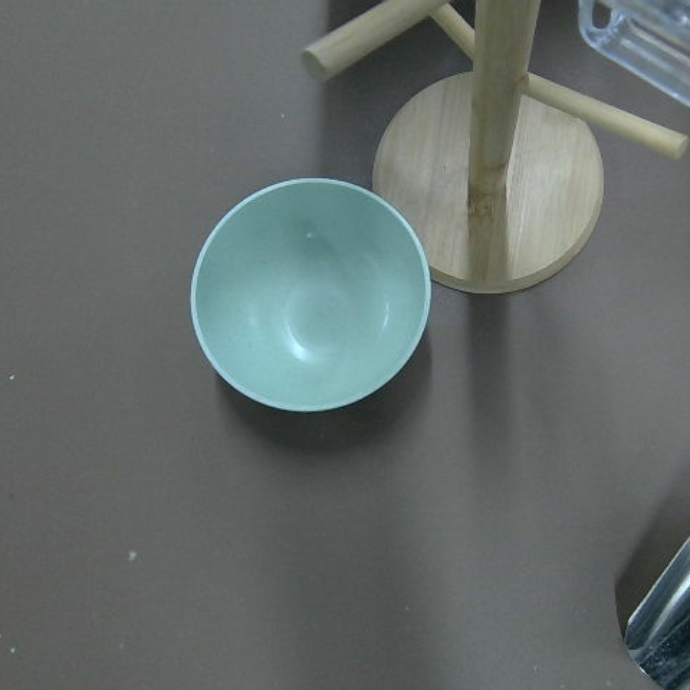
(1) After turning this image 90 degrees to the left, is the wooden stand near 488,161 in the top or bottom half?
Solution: top
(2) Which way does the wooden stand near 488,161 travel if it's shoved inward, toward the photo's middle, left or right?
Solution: left
